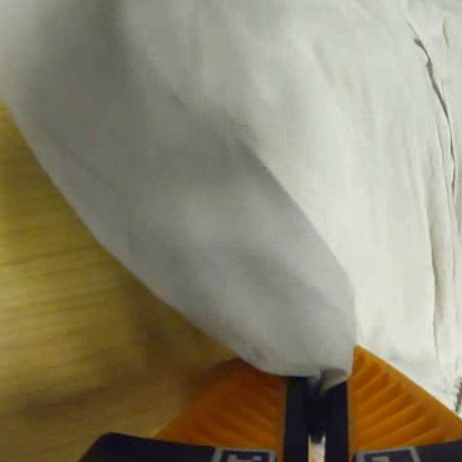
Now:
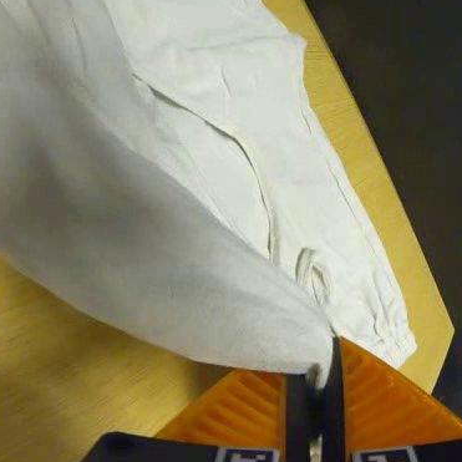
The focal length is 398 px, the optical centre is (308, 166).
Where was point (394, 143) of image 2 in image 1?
out of view
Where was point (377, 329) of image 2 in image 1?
out of view
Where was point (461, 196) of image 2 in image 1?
out of view
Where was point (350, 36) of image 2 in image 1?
out of view
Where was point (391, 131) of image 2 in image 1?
out of view
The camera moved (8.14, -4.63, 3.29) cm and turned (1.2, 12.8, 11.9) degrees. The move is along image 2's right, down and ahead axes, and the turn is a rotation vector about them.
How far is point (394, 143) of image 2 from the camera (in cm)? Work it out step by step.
Same point in image 1: out of view, so can't triangulate
Depth ≈ 45.9 cm
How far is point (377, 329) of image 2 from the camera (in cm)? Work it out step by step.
Same point in image 1: out of view, so can't triangulate
Depth ≈ 33.1 cm
